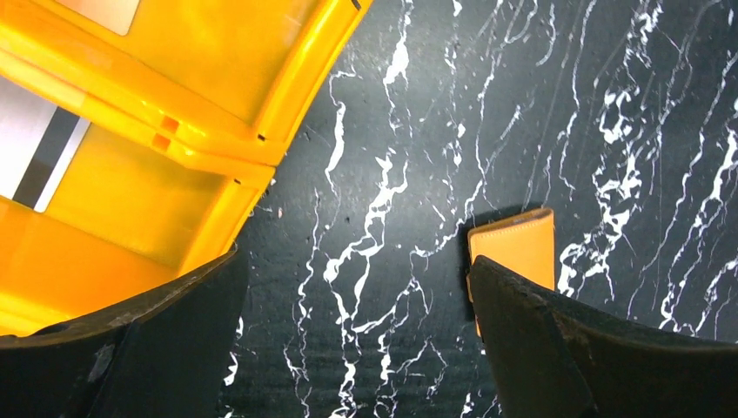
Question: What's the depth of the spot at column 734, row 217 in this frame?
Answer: Close to 14.2 inches.

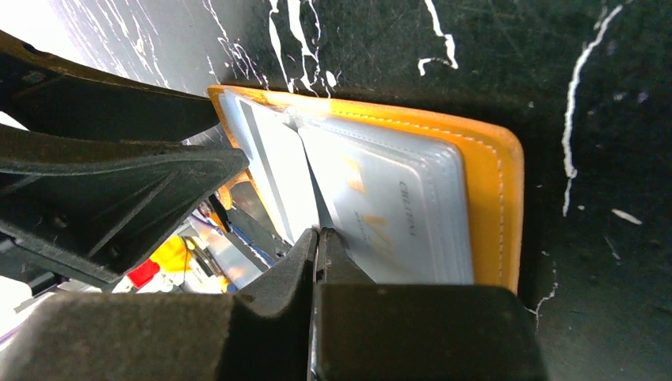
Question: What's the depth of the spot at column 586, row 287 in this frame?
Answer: Close to 3.1 inches.

